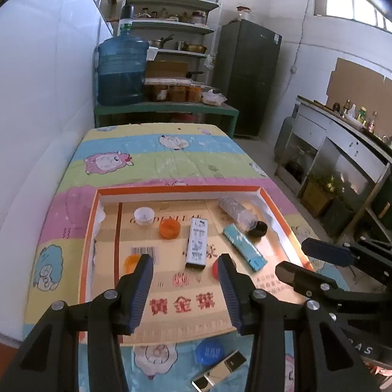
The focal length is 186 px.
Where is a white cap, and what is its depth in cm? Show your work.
Position in the image: (144, 216)
Edge pixels: (133, 216), (154, 216)
Apparent size = 154 - 133 = 21 px
Actual size ≈ 3.2 cm
Distance from the camera = focal length * actual size / apparent size = 186 * 3.2 / 21 = 28.3 cm
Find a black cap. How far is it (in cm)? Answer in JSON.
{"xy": [258, 228], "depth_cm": 27.8}
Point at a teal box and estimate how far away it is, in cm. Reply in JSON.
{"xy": [245, 242], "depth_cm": 25.6}
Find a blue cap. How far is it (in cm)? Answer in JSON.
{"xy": [209, 351], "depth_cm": 14.9}
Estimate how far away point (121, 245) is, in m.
0.236
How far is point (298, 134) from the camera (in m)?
1.184
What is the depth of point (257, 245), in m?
0.272
